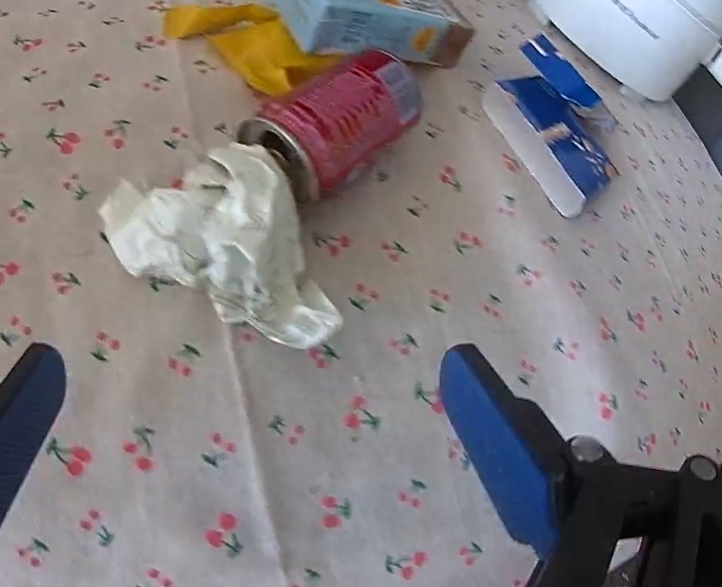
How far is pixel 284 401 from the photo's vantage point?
190 mm

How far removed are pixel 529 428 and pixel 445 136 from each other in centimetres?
22.7

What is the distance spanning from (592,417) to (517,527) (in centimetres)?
17.6

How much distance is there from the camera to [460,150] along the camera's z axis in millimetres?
276

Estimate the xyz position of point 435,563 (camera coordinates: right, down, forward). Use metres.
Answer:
(0.038, 0.117, 0.186)

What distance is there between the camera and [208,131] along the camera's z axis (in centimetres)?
22.3

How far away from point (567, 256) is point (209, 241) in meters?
0.198

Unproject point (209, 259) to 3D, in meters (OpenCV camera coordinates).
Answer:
(-0.054, -0.012, 0.168)

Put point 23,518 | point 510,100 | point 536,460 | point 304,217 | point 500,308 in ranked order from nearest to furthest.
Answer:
point 536,460, point 23,518, point 304,217, point 500,308, point 510,100

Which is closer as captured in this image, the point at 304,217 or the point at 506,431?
the point at 506,431

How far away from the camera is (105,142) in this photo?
200 mm

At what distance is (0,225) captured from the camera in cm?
16.8

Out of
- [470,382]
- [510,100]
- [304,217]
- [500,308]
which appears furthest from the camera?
[510,100]

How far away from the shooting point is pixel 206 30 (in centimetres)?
24.3

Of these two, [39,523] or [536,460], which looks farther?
[39,523]

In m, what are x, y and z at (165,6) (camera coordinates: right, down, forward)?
(-0.118, -0.181, 0.247)

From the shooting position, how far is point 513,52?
1.116 feet

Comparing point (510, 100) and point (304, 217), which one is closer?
point (304, 217)

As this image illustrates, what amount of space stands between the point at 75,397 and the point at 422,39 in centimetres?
25.9

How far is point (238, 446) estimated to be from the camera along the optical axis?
6.97 inches

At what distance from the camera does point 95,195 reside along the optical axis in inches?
7.46

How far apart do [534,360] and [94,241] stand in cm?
22.0

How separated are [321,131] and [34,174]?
13.5cm
